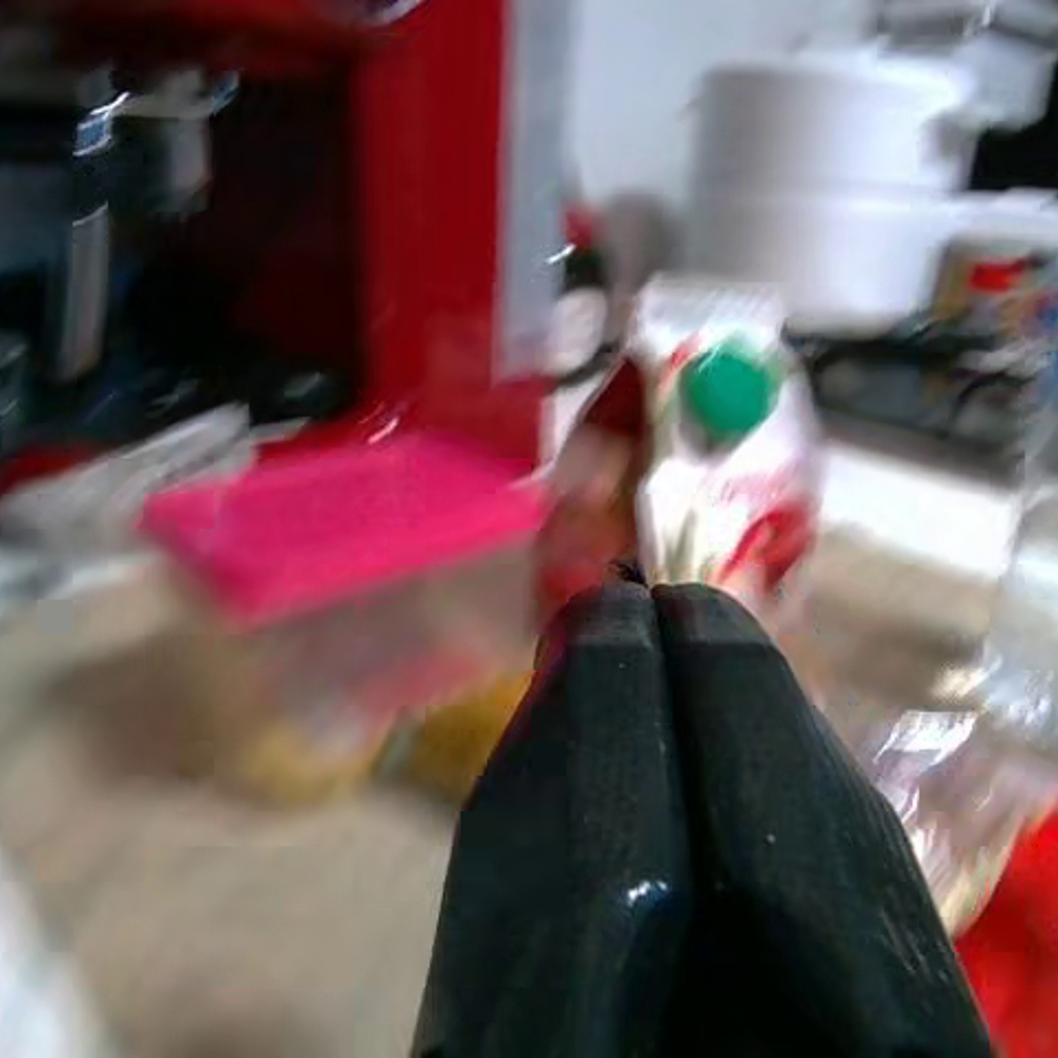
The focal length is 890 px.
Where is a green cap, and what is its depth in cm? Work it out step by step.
Location: (726, 384)
Edges: (701, 356), (755, 428)
Span in pixels = sqrt((755 - 701)**2 + (428 - 356)**2) = 90 px
True span ~ 2.6 cm
Distance = focal length * true span / span in pixels = 890 * 2.6 / 90 = 25.7 cm
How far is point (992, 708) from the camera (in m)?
0.25
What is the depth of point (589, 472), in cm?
26.4
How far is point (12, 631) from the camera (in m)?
0.27
